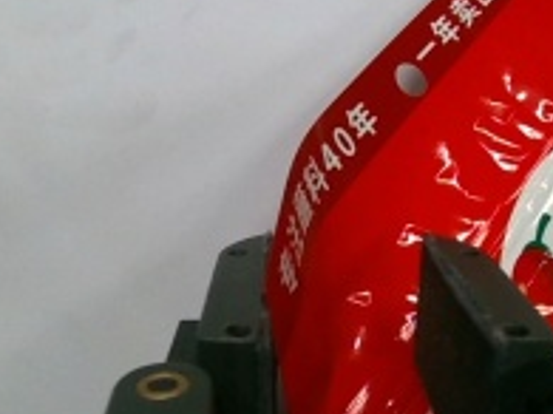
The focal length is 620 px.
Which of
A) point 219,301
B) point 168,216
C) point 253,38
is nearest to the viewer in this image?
point 219,301

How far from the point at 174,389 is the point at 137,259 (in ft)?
0.20

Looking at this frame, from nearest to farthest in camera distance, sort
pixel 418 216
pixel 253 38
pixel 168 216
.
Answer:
pixel 418 216 < pixel 168 216 < pixel 253 38

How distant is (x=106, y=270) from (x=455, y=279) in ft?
0.24

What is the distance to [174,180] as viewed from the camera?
0.445 feet

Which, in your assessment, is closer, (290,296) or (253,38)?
(290,296)

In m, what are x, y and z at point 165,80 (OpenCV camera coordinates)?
(-0.027, -0.030, 0.152)

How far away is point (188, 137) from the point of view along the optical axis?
0.14 meters

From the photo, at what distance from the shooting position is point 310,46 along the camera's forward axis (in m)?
0.16

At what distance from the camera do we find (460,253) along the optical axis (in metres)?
0.09

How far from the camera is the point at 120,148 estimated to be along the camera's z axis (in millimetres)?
141

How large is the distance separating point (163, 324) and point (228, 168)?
0.126ft

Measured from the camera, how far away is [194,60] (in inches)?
6.12

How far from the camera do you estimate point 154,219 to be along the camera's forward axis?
13.0 centimetres

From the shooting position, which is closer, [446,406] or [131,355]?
[446,406]

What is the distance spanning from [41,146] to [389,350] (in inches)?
3.69

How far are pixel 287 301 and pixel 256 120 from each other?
2.46 inches

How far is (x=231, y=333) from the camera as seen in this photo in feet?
0.24

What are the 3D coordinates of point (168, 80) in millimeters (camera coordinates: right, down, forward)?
(-26, -30, 152)

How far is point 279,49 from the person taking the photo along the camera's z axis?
0.514 feet

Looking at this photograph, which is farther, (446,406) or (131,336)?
(131,336)

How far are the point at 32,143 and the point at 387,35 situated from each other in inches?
3.54

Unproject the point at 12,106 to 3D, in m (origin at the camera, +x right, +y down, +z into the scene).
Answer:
(-0.063, -0.024, 0.149)
